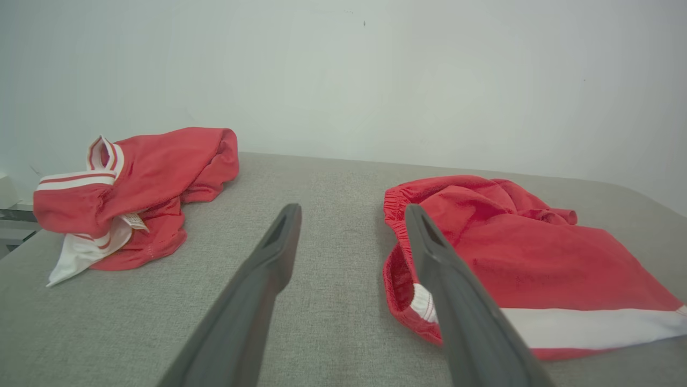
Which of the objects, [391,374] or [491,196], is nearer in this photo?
[391,374]

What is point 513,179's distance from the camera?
488 millimetres

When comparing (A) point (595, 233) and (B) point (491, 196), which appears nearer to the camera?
(A) point (595, 233)

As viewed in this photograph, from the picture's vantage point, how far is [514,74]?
616mm

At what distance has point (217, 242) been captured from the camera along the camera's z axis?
27.2 cm

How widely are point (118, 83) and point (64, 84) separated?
14.1 centimetres

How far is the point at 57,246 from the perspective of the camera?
10.05 inches

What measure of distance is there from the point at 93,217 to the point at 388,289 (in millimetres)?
266

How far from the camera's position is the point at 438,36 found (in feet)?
1.879

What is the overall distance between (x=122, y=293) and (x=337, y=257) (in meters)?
0.193

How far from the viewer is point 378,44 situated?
0.576 meters

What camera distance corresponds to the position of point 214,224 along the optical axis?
0.296 m

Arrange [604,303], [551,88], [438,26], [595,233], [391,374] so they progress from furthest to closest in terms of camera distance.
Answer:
[551,88]
[438,26]
[595,233]
[604,303]
[391,374]

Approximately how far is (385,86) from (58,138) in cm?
86.1

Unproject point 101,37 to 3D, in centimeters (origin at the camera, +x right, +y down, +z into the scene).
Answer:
(-54.1, -37.7, 54.5)

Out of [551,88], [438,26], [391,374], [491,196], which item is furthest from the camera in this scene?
[551,88]

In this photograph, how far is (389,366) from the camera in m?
0.191

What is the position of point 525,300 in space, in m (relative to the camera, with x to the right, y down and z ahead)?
(0.166, 0.086, 0.231)

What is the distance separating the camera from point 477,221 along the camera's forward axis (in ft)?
0.918

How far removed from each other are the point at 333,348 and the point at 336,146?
1.827ft

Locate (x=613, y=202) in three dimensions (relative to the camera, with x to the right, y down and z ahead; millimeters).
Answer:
(476, -5, 435)

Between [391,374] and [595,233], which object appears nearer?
[391,374]

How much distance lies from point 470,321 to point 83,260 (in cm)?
31.8
